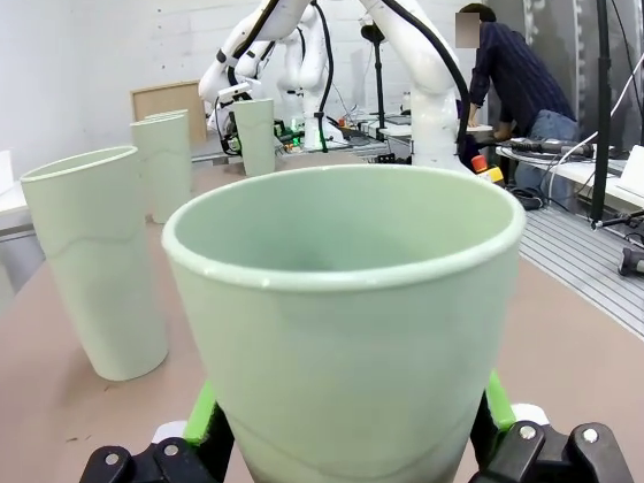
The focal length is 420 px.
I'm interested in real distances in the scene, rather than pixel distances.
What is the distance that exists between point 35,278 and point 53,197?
34.8 centimetres

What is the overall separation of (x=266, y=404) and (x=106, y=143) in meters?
3.876

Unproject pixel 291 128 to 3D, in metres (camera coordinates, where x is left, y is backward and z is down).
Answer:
(0.211, -2.831, -0.788)

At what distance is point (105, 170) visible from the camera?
0.739 ft

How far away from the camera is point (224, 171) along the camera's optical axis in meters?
0.951

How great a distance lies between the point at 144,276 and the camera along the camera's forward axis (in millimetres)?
273

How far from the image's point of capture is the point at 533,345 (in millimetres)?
286

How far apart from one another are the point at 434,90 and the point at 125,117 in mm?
3241

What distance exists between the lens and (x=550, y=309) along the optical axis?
1.073ft

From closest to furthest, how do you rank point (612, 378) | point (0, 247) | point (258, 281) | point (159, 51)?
point (258, 281), point (612, 378), point (0, 247), point (159, 51)

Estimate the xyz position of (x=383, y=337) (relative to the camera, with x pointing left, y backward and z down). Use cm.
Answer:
(-0.9, -6.2, 1.5)

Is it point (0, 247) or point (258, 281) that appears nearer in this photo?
point (258, 281)

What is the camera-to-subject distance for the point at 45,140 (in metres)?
2.230

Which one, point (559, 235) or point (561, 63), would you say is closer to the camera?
point (559, 235)

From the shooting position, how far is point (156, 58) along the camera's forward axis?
10.579 feet

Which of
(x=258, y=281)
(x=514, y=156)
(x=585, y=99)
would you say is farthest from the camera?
(x=585, y=99)

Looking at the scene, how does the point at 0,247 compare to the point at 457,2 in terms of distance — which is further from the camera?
the point at 457,2

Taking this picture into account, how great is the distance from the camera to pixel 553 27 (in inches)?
116.61

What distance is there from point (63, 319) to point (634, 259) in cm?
87.0

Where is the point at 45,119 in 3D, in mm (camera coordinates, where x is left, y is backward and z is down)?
(1803, -2229, -809)

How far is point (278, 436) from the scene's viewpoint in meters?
0.077

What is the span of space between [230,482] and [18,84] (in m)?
2.574

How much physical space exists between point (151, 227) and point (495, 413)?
60.8cm
